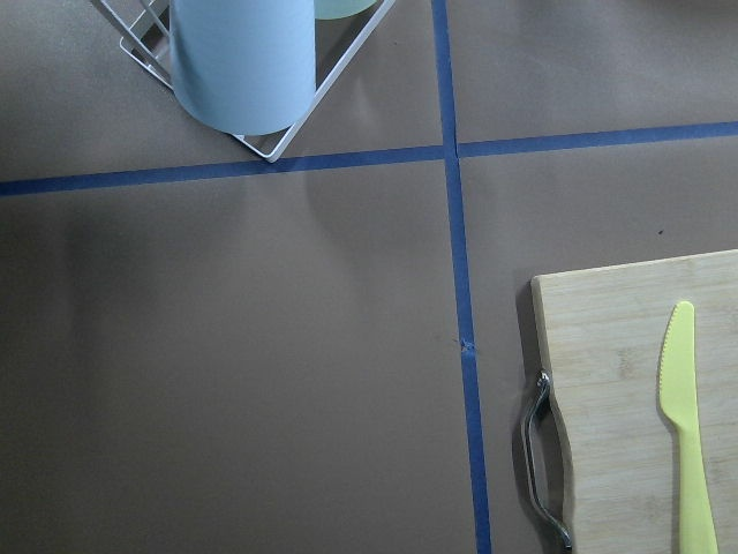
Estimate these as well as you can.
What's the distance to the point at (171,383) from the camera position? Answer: Close to 35.9 cm.
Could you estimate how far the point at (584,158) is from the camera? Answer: Its depth is about 36.3 cm.
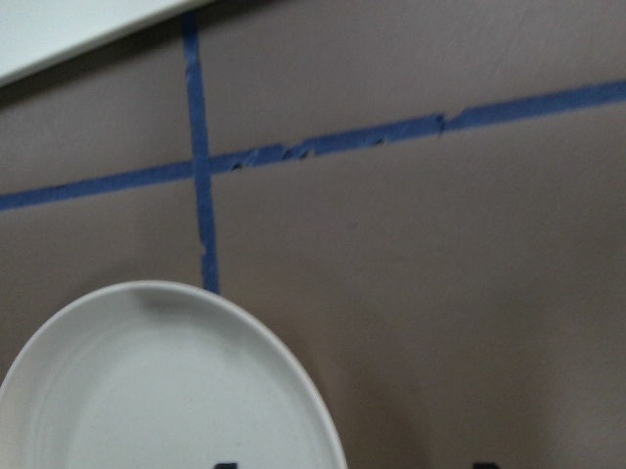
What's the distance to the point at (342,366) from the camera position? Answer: Close to 21.9 cm.
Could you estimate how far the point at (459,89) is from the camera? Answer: Its depth is about 21.2 cm.
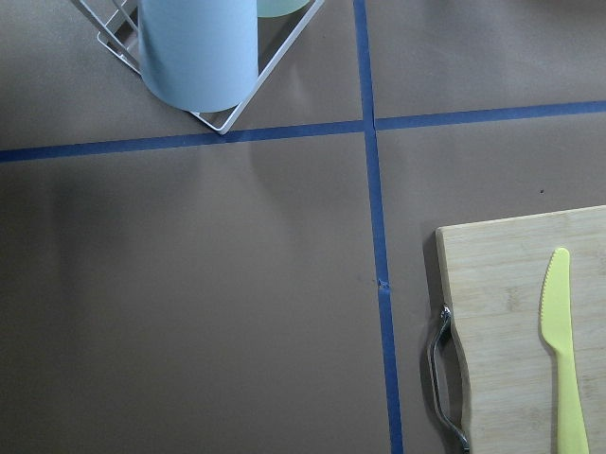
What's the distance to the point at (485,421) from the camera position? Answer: Close to 34.1 cm.
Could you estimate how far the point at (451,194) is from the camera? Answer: Its depth is about 36.1 cm.
